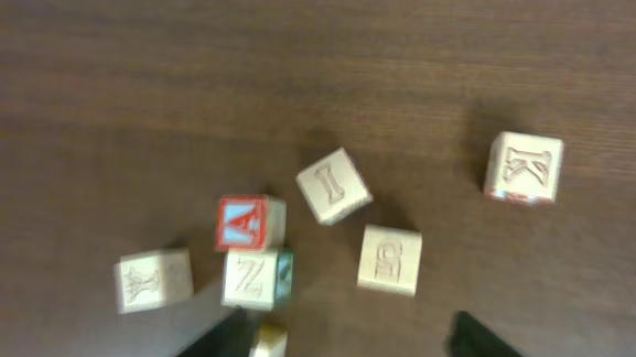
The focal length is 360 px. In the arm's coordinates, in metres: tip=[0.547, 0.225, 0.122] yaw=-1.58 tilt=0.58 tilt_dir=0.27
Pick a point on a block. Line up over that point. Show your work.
Block: at (334, 188)
Going straight down, the gripper lands at: (382, 286)
Error right in the picture ≈ -0.025 m
Error up in the picture ≈ 0.052 m
Picture right, in the arm's axes = (cos(yaw), sin(yaw)) = (cos(-1.58), sin(-1.58)) = (-0.009, -1.000)
Picture up, in the arm's axes = (-sin(yaw), cos(yaw)) = (1.000, -0.009)
Move = error right * picture right + error up * picture up = -0.025 * (-0.009, -1.000) + 0.052 * (1.000, -0.009) = (0.052, 0.025) m
Goal = tip + move = (0.547, 0.225) + (0.052, 0.025) = (0.599, 0.250) m
Distance to move = sqrt(0.052^2 + 0.025^2) = 0.058 m
Lined up already (within 0.02 m)? 0.058 >= 0.02, so no
